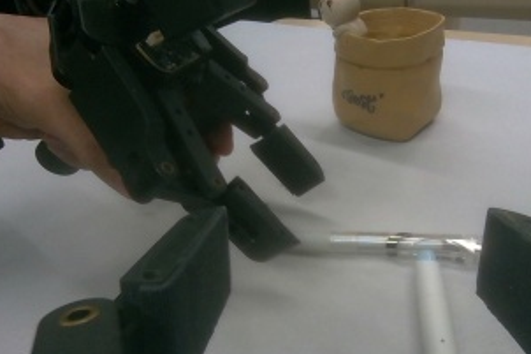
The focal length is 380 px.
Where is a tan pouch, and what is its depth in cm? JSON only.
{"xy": [389, 60], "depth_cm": 25.2}
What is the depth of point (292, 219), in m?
0.24
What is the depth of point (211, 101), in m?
0.20
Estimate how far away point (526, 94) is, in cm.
32.6
